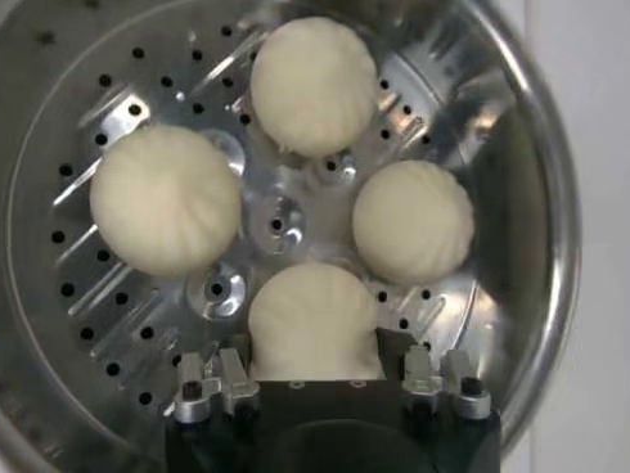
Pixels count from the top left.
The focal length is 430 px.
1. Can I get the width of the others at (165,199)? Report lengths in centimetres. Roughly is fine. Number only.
7
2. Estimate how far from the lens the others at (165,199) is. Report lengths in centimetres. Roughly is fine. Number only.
19
